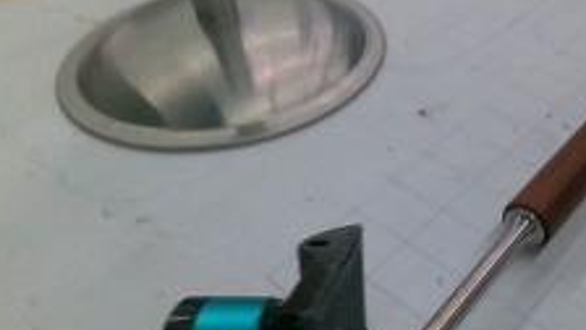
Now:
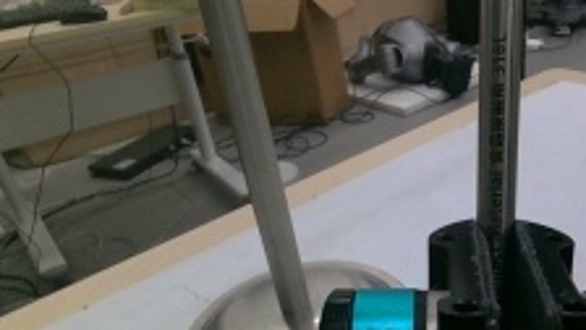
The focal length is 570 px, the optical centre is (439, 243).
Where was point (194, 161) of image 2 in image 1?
out of view
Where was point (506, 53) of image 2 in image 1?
out of view
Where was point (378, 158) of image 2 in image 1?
out of view
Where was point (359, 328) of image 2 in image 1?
on the gripper
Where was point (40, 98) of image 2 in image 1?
out of view
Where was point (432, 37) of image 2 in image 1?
out of view
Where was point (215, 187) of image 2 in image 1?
out of view
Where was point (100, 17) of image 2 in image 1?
out of view
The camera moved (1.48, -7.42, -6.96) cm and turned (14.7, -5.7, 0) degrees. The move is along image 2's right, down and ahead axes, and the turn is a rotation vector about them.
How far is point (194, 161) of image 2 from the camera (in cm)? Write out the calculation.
Match in image 1: out of view, so can't triangulate
Estimated depth ≈ 209.8 cm
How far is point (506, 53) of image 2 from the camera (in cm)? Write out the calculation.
Match in image 1: out of view, so can't triangulate
Estimated depth ≈ 10.7 cm
